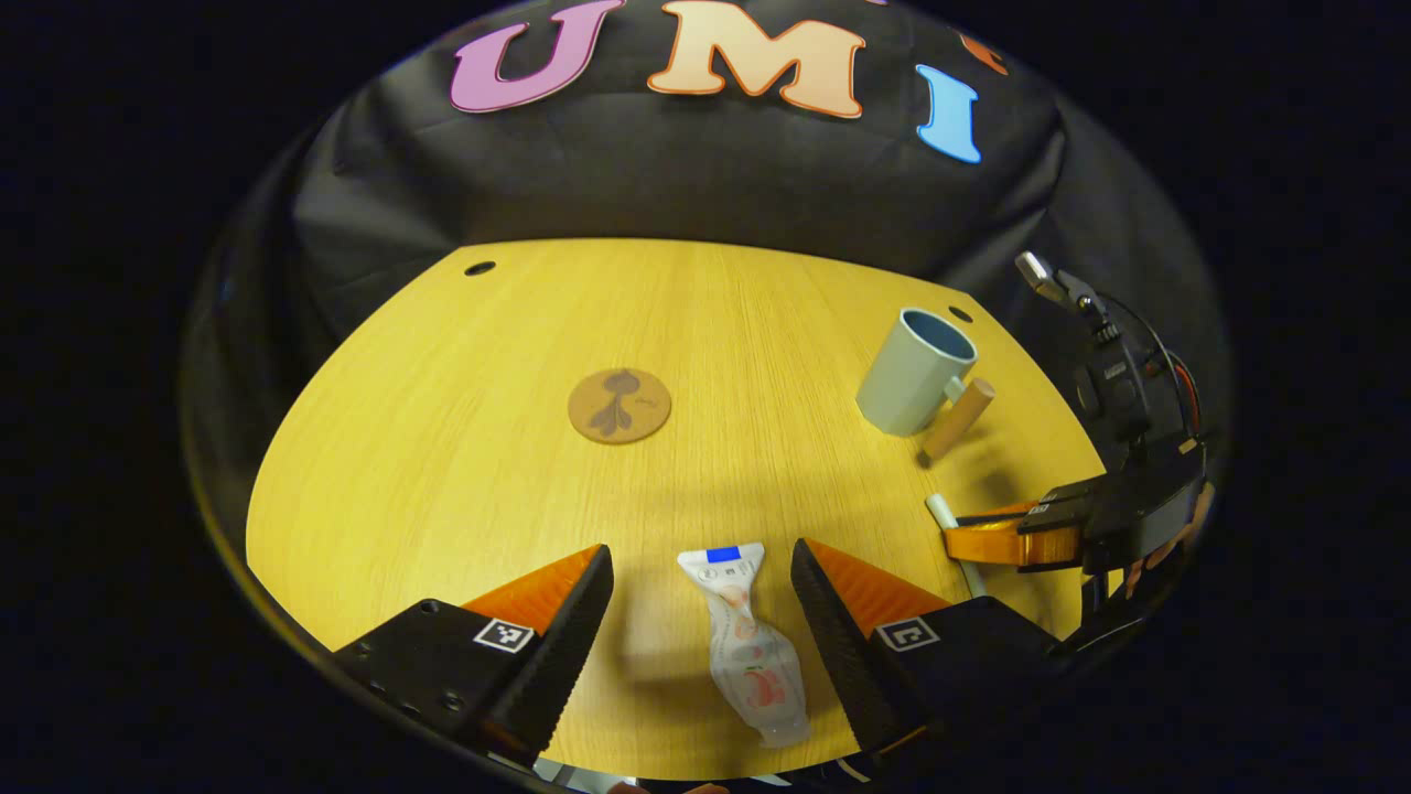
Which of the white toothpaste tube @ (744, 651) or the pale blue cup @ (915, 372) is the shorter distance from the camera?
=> The white toothpaste tube is nearer the lens.
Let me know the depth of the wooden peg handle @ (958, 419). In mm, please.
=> 202 mm or so.
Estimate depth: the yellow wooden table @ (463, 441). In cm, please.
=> The yellow wooden table @ (463, 441) sits about 23.0 cm away.
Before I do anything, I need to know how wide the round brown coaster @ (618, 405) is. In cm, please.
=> About 8.4 cm across.
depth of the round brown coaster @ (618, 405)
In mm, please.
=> The round brown coaster @ (618, 405) sits about 276 mm away.
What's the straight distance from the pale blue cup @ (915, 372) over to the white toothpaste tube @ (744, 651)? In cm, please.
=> Around 24.3 cm, point to point.
